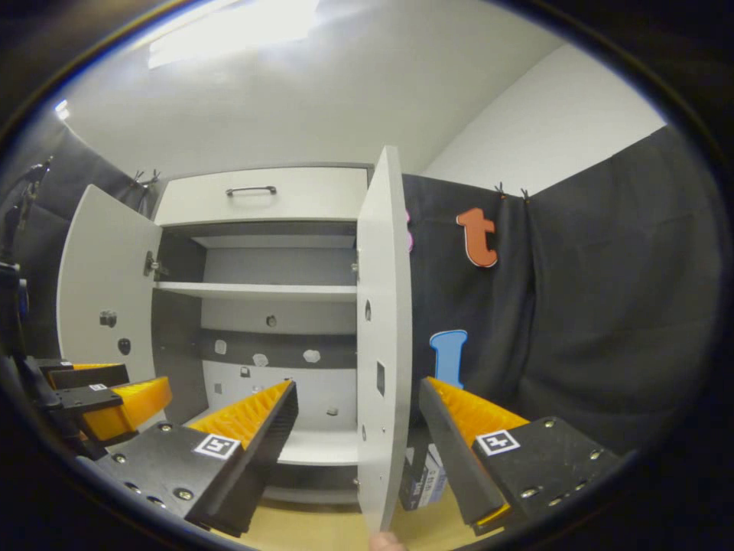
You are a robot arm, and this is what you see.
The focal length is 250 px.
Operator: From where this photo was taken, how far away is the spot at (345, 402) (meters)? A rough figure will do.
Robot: 0.66 meters
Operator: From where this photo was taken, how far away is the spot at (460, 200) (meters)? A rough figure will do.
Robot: 0.89 meters
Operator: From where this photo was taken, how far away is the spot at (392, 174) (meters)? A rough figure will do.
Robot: 0.23 meters
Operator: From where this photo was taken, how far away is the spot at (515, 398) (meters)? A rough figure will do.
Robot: 0.75 meters
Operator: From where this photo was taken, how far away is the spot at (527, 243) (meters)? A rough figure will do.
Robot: 0.87 meters
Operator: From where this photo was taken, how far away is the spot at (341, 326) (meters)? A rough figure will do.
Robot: 0.71 meters
